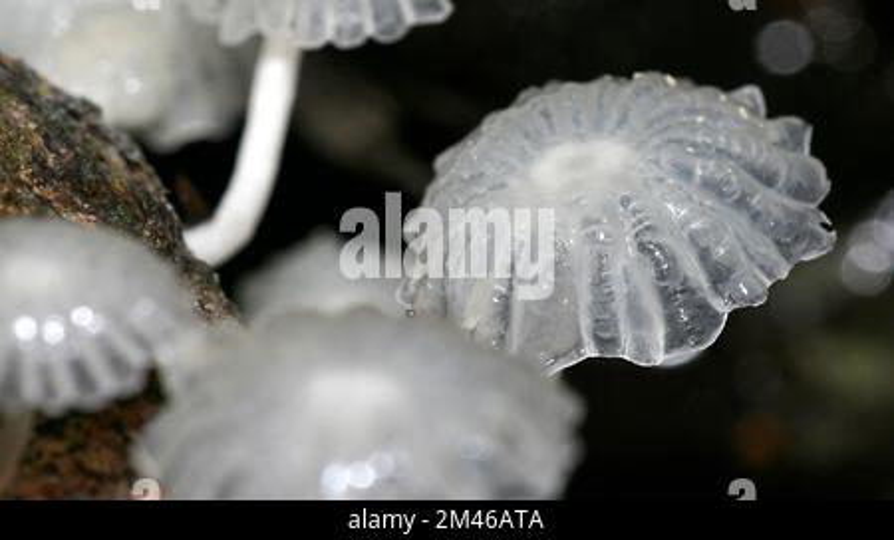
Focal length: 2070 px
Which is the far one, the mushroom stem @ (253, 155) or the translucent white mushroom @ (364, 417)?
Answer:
the mushroom stem
